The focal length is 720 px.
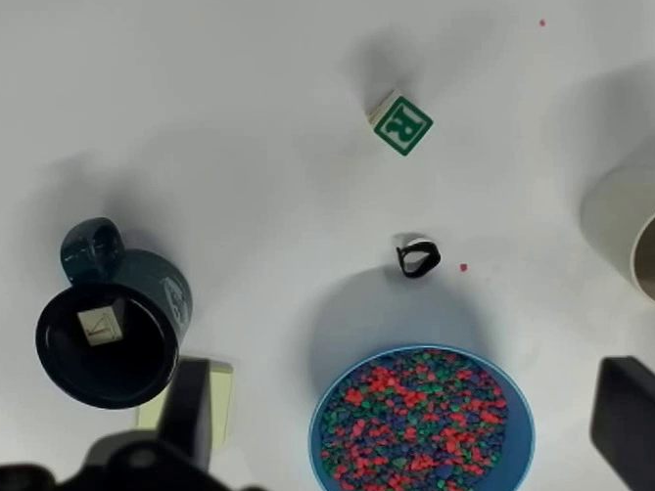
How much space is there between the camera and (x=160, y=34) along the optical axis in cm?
53.1

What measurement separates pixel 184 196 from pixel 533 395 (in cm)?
34.4

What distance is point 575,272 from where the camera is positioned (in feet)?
1.950

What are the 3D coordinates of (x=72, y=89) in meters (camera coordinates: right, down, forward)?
(-0.195, -0.119, 0.544)

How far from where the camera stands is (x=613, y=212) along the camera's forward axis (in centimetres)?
52.9

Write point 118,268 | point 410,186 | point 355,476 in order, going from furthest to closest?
point 355,476 → point 410,186 → point 118,268

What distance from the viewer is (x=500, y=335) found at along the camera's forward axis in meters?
0.613

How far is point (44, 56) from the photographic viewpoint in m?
0.536

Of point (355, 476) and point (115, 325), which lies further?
point (355, 476)

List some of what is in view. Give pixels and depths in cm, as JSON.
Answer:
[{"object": "cube", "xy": [101, 325], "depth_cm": 55.6}, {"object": "green-lettered block", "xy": [404, 126], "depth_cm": 49.8}]

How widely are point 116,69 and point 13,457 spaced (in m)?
0.384

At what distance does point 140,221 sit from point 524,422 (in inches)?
13.80

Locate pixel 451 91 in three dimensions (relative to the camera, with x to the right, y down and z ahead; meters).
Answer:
(0.090, -0.113, 0.546)

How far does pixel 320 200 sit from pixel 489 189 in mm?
130

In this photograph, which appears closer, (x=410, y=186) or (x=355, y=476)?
(x=410, y=186)

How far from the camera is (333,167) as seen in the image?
56.5 cm

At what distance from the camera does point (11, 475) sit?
10.2 centimetres

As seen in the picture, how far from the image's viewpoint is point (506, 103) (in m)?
0.549
